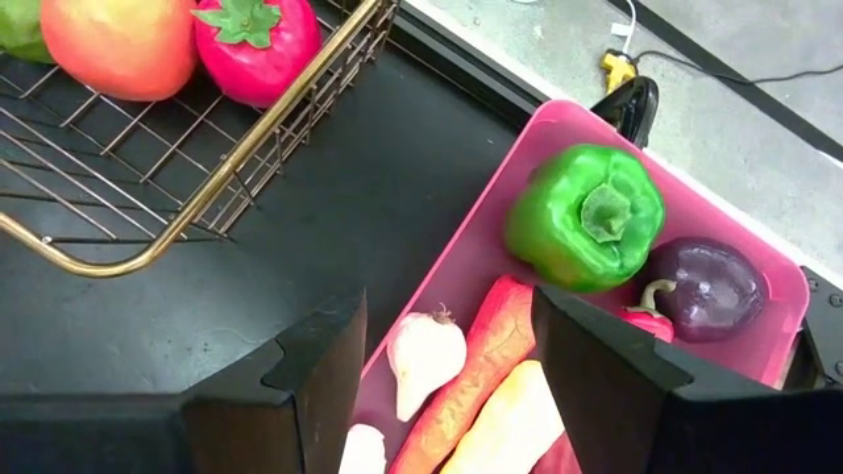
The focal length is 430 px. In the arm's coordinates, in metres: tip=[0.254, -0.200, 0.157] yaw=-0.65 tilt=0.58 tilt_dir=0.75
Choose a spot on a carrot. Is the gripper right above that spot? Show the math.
Carrot: at (498, 340)
Spot straight below the gripper: (412, 319)
Offset right in the image ~ 0.049 m
Offset up in the image ~ -0.012 m
Image right, in the arm's axes = (cos(yaw), sin(yaw)) = (cos(-0.65), sin(-0.65)) = (0.796, -0.605)
Image up, in the arm's axes = (-sin(yaw), cos(yaw)) = (0.605, 0.796)
Move = offset right * image right + offset up * image up = 0.049 * (0.796, -0.605) + (-0.012) * (0.605, 0.796) = (0.032, -0.039) m
Target = tip + move = (0.254, -0.200) + (0.032, -0.039) = (0.286, -0.239) m
Distance to move = sqrt(0.032**2 + (-0.039)**2) = 0.050 m
Lined up (within 0.02 m)? 0.050 >= 0.02, so no
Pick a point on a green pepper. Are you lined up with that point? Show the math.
Green pepper: at (586, 212)
Spot straight below the gripper: (412, 319)
Offset right in the image ~ 0.085 m
Offset up in the image ~ 0.052 m
Image right, in the arm's axes = (cos(yaw), sin(yaw)) = (cos(-0.65), sin(-0.65)) = (0.796, -0.605)
Image up, in the arm's axes = (-sin(yaw), cos(yaw)) = (0.605, 0.796)
Move = offset right * image right + offset up * image up = 0.085 * (0.796, -0.605) + 0.052 * (0.605, 0.796) = (0.099, -0.010) m
Target = tip + move = (0.254, -0.200) + (0.099, -0.010) = (0.353, -0.210) m
Distance to move = sqrt(0.099**2 + (-0.010)**2) = 0.100 m
Lined up (within 0.02 m)? 0.100 >= 0.02, so no
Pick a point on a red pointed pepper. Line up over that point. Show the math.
Red pointed pepper: at (663, 324)
Spot straight below the gripper: (412, 319)
Offset right in the image ~ 0.136 m
Offset up in the image ~ -0.004 m
Image right, in the arm's axes = (cos(yaw), sin(yaw)) = (cos(-0.65), sin(-0.65)) = (0.796, -0.605)
Image up, in the arm's axes = (-sin(yaw), cos(yaw)) = (0.605, 0.796)
Move = offset right * image right + offset up * image up = 0.136 * (0.796, -0.605) + (-0.004) * (0.605, 0.796) = (0.106, -0.085) m
Target = tip + move = (0.254, -0.200) + (0.106, -0.085) = (0.360, -0.285) m
Distance to move = sqrt(0.106**2 + (-0.085)**2) = 0.136 m
Lined up before the move (within 0.02 m)? 0.136 >= 0.02, so no
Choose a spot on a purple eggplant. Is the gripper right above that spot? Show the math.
Purple eggplant: at (715, 302)
Spot straight below the gripper: (412, 319)
Offset right in the image ~ 0.167 m
Offset up in the image ~ 0.009 m
Image right, in the arm's axes = (cos(yaw), sin(yaw)) = (cos(-0.65), sin(-0.65)) = (0.796, -0.605)
Image up, in the arm's axes = (-sin(yaw), cos(yaw)) = (0.605, 0.796)
Move = offset right * image right + offset up * image up = 0.167 * (0.796, -0.605) + 0.009 * (0.605, 0.796) = (0.138, -0.094) m
Target = tip + move = (0.254, -0.200) + (0.138, -0.094) = (0.392, -0.294) m
Distance to move = sqrt(0.138**2 + (-0.094)**2) = 0.167 m
Lined up (within 0.02 m)? 0.167 >= 0.02, so no
